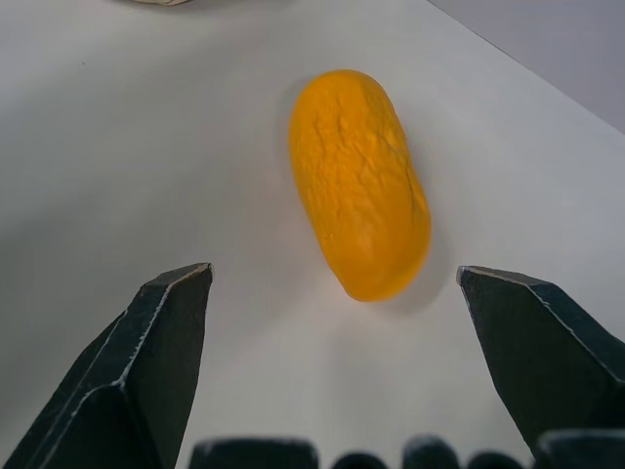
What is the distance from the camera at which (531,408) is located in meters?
0.074

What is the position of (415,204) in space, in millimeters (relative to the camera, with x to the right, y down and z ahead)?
(43, -12, 155)

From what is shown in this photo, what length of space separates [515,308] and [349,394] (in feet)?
0.345

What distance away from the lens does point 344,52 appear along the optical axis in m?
0.240

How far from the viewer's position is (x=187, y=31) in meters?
0.232

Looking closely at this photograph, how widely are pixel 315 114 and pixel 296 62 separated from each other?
84mm

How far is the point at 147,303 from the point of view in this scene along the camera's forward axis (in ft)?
0.230

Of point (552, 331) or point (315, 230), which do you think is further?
point (315, 230)

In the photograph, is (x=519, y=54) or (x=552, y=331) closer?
(x=552, y=331)

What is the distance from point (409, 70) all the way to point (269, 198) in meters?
0.127

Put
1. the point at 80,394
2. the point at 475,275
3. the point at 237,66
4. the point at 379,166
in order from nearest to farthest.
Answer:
the point at 80,394 → the point at 475,275 → the point at 379,166 → the point at 237,66

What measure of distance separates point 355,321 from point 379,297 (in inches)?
1.05

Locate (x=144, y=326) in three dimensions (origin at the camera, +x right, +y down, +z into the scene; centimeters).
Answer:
(-2.8, 1.6, 6.5)

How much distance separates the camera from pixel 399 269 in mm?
152

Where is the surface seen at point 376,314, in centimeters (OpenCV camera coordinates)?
(3.2, 3.7, 18.0)

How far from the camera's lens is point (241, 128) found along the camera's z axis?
209 millimetres

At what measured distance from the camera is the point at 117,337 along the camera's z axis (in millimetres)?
64

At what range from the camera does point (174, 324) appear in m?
0.073

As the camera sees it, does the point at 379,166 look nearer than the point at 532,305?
No

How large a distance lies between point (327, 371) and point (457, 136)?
153 mm

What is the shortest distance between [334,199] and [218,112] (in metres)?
0.098

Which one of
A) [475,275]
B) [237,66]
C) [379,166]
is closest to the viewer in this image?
[475,275]

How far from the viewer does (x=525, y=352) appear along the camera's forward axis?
75mm
